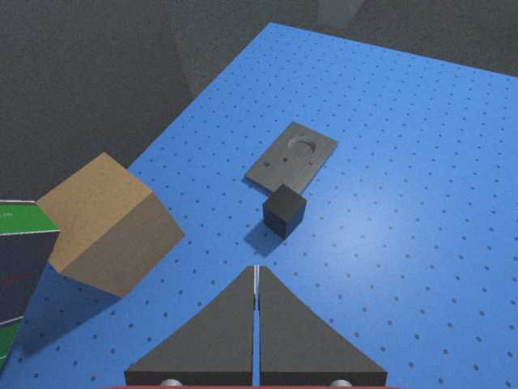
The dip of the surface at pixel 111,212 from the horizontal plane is 0°.
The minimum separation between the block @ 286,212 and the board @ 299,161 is 0.005 m.
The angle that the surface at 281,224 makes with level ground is 90°.
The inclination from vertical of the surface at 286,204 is 90°.
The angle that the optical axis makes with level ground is 58°.
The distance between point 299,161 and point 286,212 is 0.103 m.
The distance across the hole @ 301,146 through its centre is 0.037 m.
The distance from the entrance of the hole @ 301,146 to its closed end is 0.009 m.
